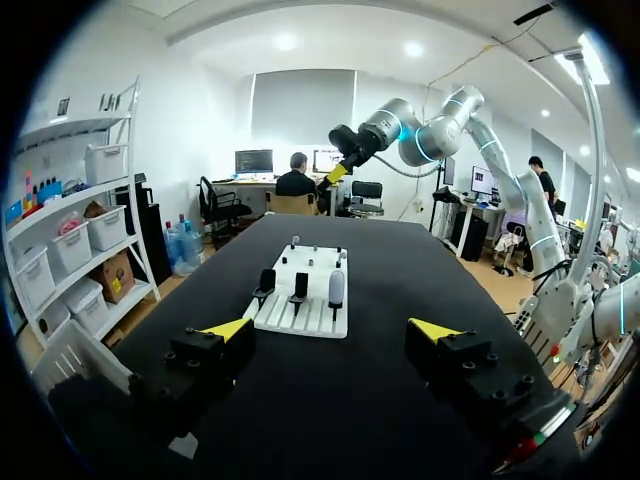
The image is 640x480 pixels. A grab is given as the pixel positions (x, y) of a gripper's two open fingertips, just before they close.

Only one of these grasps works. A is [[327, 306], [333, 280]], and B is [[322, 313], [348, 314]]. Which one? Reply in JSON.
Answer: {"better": "A", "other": "misses"}

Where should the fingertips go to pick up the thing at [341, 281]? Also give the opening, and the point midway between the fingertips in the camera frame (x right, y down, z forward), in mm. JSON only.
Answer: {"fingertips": [[321, 294], [350, 295]], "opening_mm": 44, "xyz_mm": [9, 76, 307]}

